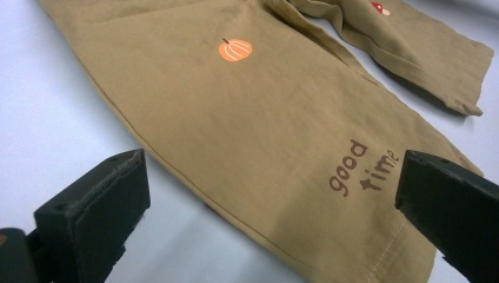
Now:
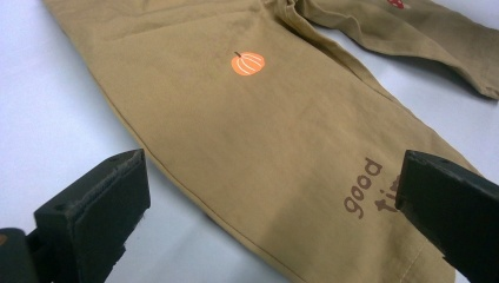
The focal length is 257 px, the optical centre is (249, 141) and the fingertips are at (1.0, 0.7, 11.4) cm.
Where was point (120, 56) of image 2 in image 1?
[105, 38]
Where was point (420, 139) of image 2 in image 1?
[405, 122]
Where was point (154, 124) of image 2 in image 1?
[139, 104]
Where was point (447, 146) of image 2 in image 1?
[431, 128]
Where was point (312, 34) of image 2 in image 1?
[299, 21]
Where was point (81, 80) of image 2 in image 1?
[68, 65]
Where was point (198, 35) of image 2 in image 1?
[185, 22]
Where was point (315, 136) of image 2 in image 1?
[302, 118]
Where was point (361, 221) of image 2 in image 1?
[346, 199]
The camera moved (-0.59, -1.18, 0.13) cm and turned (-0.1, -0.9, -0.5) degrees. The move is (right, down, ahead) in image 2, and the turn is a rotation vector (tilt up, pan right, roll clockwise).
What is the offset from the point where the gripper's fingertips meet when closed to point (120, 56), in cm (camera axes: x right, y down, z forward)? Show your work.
In image 1: (105, 38)
Lens distortion: small
Corrected for the turn = (105, 38) rotated by (0.1, 0.9, 0.5) degrees = (111, 37)
Shift in y = 37 - 56 = -19 px
Pixels from centre = 37 - 141 = -104 px
Depth = (focal length * move down - pixels from centre * move ahead) / shift = (257 * (-1.18) - (-104) * 0.13) / (-19) = (-303.26 - (-13.52)) / (-19) = -289.74 / (-19) = 15.2 cm
Right of the camera = (x - centre x) * depth / focal length = (120 - 249) * 15.2 / 257 = -7.6 cm
Down from the camera = (y - centre y) * depth / focal length = (56 - 141) * 15.2 / 257 = -5.0 cm
From the fingertips = (right, down, depth) - fingertips = (-7.6, -5.0, 15.2) - (1.0, 0.7, 11.4) = (-8.6, -5.7, 3.8) cm
Would closing now pinch that exact spot? no
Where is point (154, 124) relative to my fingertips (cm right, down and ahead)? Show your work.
In image 1: (139, 104)
Lens distortion: small
Corrected for the turn = (139, 104) rotated by (0.1, 0.9, 0.5) degrees = (144, 103)
Shift in y = 103 - 124 = -21 px
Pixels from centre = 103 - 141 = -38 px
Depth = (focal length * move down - pixels from centre * move ahead) / shift = (257 * (-1.18) - (-38) * 0.13) / (-21) = (-303.26 - (-4.94)) / (-21) = -298.32 / (-21) = 14.2 cm
Right of the camera = (x - centre x) * depth / focal length = (154 - 249) * 14.2 / 257 = -5.2 cm
Down from the camera = (y - centre y) * depth / focal length = (124 - 141) * 14.2 / 257 = -0.9 cm
From the fingertips = (right, down, depth) - fingertips = (-5.2, -0.9, 14.2) - (1.0, 0.7, 11.4) = (-6.2, -1.6, 2.8) cm
Would closing now pinch that exact spot? no
